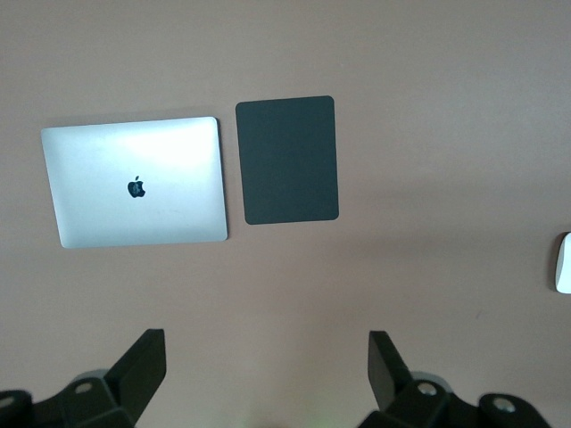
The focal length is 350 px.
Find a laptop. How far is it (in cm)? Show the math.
Location: (136, 183)
Endpoints: (51, 190), (221, 178)
Span in pixels = sqrt((221 - 51)^2 + (190 - 178)^2) = 170 px
True span ≈ 30.4 cm
Distance from the camera = focal length * true span / span in pixels = 350 * 30.4 / 170 = 62.6 cm
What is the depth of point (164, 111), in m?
0.58
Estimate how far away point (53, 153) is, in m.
0.59
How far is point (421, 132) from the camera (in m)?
0.58
